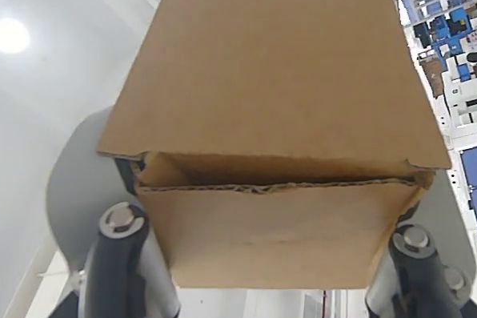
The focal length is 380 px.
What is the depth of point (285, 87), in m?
0.11
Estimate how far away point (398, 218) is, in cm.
10.4
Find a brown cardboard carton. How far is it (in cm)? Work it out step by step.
Position in the image: (276, 126)
Opposite edges: (103, 133), (442, 140)
Size in the image = √((442 - 103)² + (140 - 133)²) = 339 px
True size ≈ 8.6 cm
Depth = focal length · true size / size in the image = 380 · 8.6 / 339 = 9.6 cm
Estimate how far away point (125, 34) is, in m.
6.51
